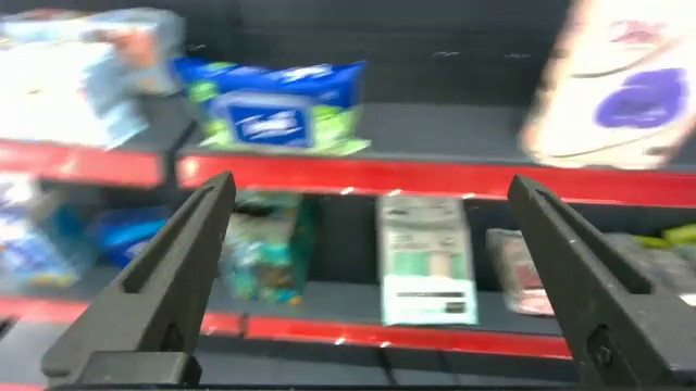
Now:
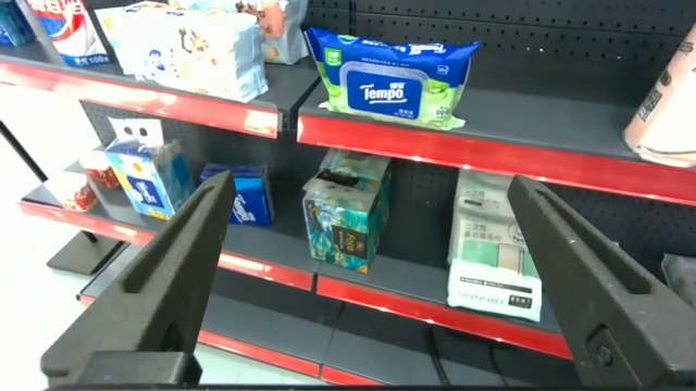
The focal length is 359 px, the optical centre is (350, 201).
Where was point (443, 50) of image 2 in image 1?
[329, 71]
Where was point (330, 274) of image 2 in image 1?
[258, 312]
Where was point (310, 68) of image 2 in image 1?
hidden
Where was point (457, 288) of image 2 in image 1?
[393, 304]
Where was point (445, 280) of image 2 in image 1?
[380, 297]
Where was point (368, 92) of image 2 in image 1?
[255, 124]
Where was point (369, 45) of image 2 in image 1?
[246, 72]
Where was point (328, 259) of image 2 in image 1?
[254, 296]
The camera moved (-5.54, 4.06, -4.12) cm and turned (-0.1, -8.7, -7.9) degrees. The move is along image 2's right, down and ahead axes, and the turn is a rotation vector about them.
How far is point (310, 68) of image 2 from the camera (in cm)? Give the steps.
Match in image 1: hidden, so can't triangulate
Depth by eye ~ 60.9 cm
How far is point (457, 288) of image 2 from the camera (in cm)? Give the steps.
Match in image 1: (393, 304)
Lens distortion: small
Corrected for the turn = (393, 304) rotated by (0.1, 8.7, 7.9) degrees = (434, 315)
Disparity in y = 315 - 288 = 27 px
Pixels from centre = 315 - 201 = 114 px
Depth = (focal length * move down - pixels from centre * move ahead) / disparity = (359 * 4.06 - 114 * (-4.12)) / 27 = (1457.54 - (-469.68)) / 27 = 1927.22 / 27 = 71.4 cm
